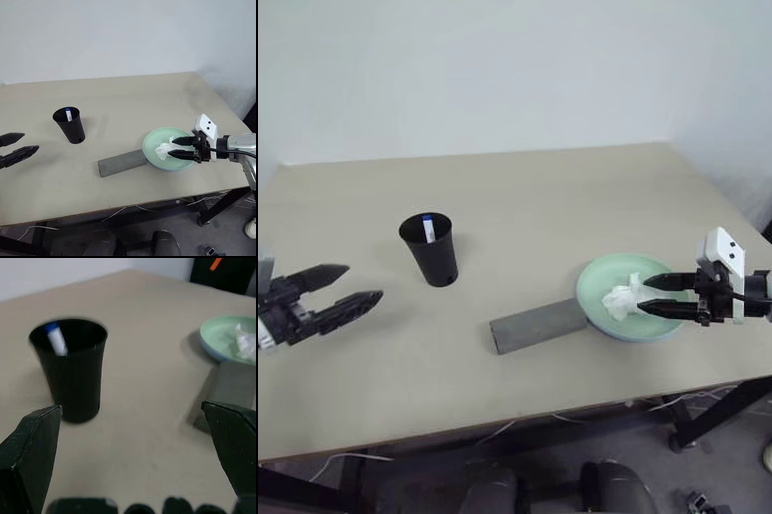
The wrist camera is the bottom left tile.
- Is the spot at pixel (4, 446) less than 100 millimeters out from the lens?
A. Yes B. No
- A
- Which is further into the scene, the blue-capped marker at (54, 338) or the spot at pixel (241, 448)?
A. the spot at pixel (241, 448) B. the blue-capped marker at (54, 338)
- B
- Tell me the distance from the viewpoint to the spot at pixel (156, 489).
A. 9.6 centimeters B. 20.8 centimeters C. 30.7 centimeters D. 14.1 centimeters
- B
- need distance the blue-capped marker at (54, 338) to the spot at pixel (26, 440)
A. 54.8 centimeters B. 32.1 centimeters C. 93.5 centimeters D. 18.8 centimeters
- D
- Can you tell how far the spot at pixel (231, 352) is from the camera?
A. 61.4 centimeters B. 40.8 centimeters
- B
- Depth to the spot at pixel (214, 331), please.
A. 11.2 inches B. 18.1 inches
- B
